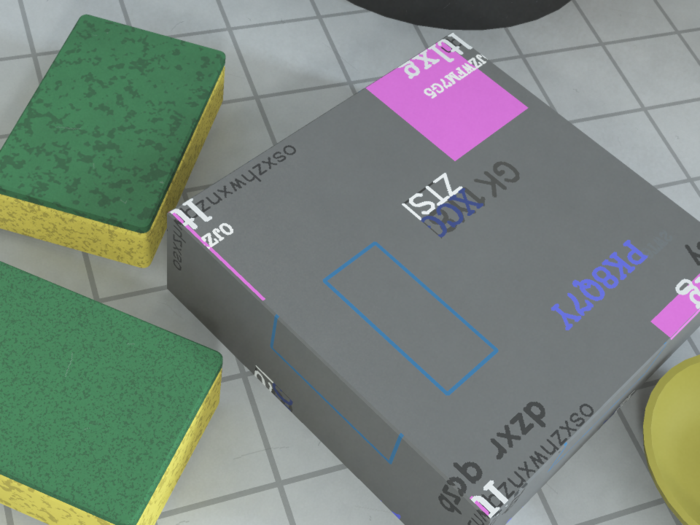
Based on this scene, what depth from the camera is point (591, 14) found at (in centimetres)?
57.3

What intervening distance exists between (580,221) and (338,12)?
195mm

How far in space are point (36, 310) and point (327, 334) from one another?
0.105 metres

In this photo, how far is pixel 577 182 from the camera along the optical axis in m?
0.430

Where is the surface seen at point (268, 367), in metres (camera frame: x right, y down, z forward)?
(-0.031, 0.039, 0.402)

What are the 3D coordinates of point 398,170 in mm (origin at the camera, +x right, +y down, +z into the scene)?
(19, -36, 420)

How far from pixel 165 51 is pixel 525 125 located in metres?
0.160

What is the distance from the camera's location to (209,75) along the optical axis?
46.4cm

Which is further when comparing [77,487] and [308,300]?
[308,300]

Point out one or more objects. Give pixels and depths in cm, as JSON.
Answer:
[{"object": "box", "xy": [442, 284], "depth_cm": 39.1}]

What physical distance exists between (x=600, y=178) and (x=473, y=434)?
0.439 ft

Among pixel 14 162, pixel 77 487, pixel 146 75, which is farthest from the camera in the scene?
pixel 146 75

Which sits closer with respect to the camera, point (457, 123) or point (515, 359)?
point (515, 359)

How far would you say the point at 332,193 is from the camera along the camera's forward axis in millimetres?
409

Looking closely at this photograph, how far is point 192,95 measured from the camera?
0.456 m

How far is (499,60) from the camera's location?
21.32 inches

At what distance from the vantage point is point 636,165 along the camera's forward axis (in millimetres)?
512

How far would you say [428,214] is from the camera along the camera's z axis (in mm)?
409
